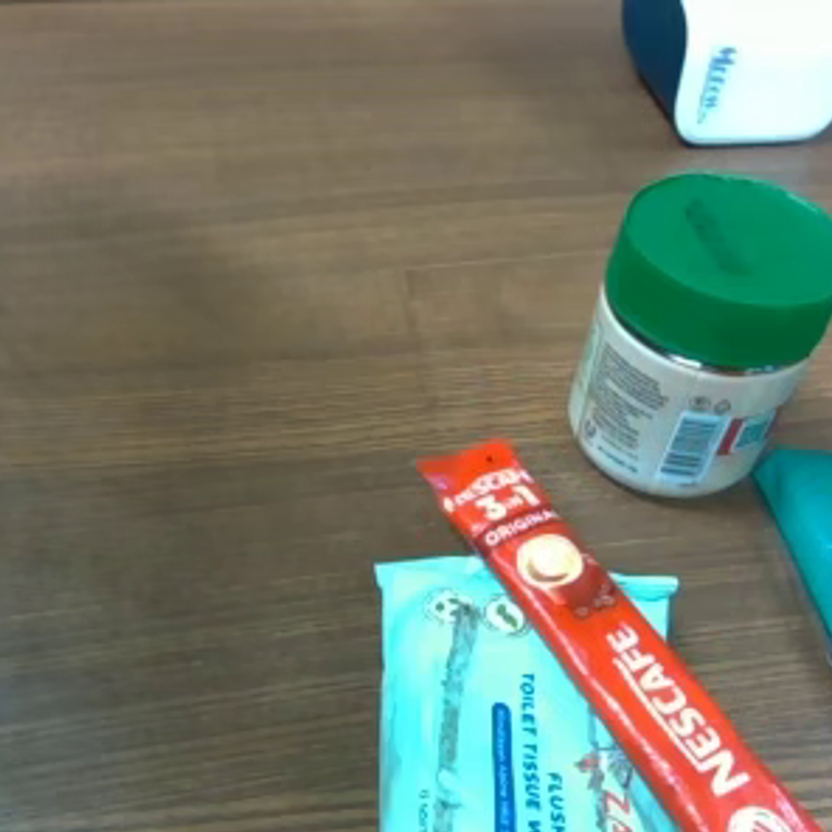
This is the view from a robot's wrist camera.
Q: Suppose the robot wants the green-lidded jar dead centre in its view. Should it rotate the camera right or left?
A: right
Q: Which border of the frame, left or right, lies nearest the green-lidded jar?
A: right
